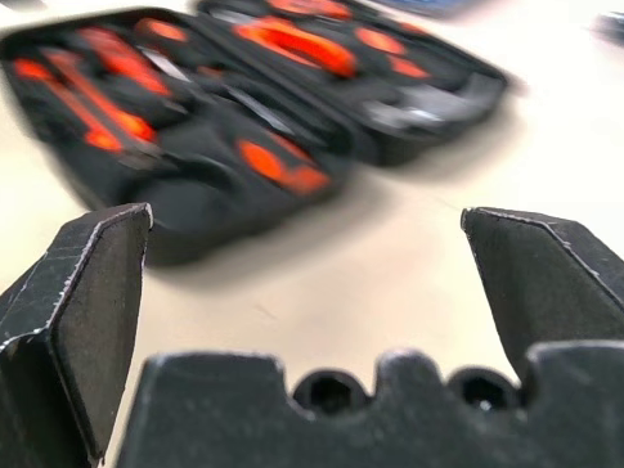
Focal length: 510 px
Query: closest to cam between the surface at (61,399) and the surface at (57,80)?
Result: The closer one is the surface at (61,399).
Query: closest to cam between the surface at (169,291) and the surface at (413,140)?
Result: The closer one is the surface at (169,291).
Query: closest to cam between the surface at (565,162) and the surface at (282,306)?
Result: The closer one is the surface at (282,306).
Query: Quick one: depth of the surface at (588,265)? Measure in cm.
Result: Its depth is about 7.0 cm.
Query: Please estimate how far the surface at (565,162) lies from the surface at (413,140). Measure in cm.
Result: roughly 12.0 cm
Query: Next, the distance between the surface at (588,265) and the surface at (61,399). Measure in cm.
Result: Around 6.9 cm.
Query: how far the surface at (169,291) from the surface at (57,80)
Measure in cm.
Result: They're about 18.7 cm apart.
